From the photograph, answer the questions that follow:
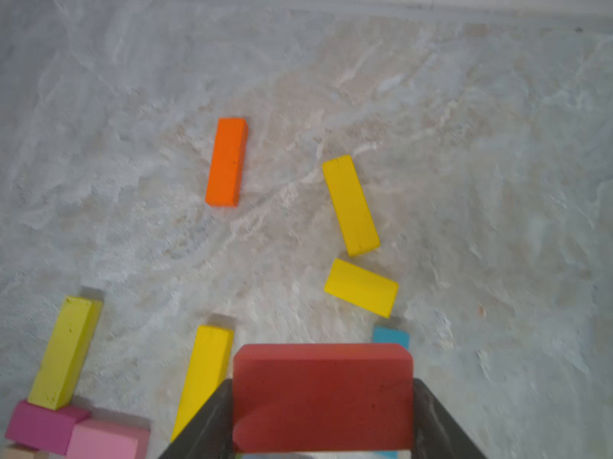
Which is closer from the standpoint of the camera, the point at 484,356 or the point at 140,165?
the point at 484,356

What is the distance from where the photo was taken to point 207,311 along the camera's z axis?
0.830ft

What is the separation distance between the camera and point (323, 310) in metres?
0.24

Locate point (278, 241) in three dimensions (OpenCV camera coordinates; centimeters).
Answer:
(-2.8, 1.3, 26.5)

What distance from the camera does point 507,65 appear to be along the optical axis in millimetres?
292

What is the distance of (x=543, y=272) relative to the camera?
0.23m

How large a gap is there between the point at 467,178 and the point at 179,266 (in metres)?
0.31

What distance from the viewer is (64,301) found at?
25.8 centimetres

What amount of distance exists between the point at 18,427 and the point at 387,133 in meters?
0.44

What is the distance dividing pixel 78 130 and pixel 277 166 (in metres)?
0.25

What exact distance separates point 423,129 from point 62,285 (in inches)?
16.25

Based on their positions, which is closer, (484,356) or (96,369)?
(484,356)

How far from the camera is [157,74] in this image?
341 mm

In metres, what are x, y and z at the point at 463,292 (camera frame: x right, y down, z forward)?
(0.148, 0.055, 0.232)

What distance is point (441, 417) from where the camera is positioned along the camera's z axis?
0.225 feet

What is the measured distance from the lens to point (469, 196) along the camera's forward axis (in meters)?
0.26

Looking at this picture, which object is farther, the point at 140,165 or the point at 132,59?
the point at 132,59
